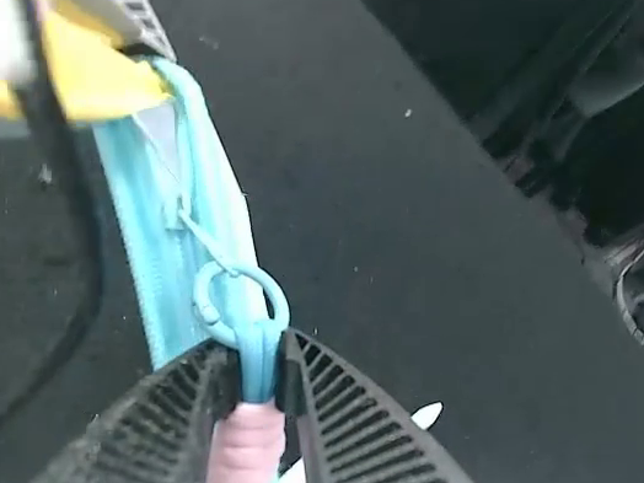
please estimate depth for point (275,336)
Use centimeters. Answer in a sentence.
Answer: The camera sees point (275,336) at a depth of 12.8 centimeters.
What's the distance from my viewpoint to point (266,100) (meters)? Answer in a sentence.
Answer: The camera is separated from point (266,100) by 0.429 meters.
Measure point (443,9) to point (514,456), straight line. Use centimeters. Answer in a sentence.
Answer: The straight-line distance between point (443,9) and point (514,456) is 61.0 centimeters.
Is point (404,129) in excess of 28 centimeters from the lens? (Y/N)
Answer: Y
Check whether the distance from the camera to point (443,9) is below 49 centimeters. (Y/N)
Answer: N
